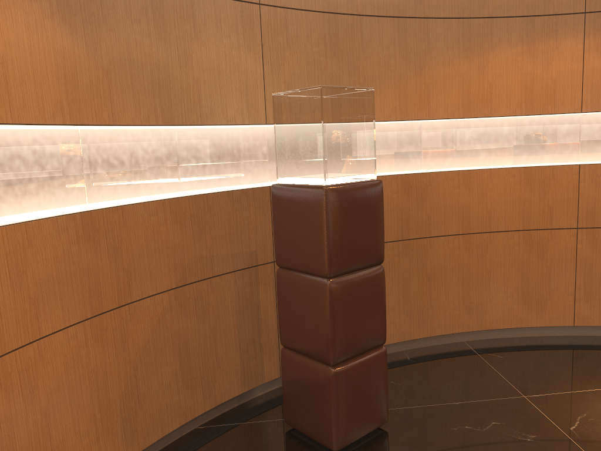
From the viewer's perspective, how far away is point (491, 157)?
4141 mm

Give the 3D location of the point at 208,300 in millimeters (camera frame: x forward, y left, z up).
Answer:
(3185, 566, -462)

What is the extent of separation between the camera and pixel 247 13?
3.23 metres

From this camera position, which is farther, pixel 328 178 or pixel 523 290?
pixel 523 290

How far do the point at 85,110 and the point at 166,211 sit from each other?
700mm

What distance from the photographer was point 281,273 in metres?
3.01

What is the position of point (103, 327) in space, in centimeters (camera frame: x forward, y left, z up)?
(259, 98, -51)

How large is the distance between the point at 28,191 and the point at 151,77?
0.93m

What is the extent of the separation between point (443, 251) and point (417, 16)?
1.81 meters

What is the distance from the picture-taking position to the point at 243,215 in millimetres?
3339

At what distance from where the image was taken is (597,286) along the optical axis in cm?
427

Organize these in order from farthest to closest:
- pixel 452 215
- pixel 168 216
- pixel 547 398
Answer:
pixel 452 215 → pixel 547 398 → pixel 168 216

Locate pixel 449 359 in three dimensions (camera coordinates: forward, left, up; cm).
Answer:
(407, -117, -104)

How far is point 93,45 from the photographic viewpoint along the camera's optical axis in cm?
248

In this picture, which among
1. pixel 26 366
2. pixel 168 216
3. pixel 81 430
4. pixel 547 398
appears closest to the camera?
pixel 26 366

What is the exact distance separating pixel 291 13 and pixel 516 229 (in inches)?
96.8

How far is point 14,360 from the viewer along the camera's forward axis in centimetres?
215

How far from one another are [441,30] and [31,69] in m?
2.91

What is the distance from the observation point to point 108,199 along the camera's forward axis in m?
2.59

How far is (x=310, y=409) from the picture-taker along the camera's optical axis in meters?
2.95

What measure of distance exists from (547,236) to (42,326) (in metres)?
3.73

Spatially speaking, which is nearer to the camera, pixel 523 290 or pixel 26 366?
pixel 26 366

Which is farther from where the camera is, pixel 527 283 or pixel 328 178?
pixel 527 283
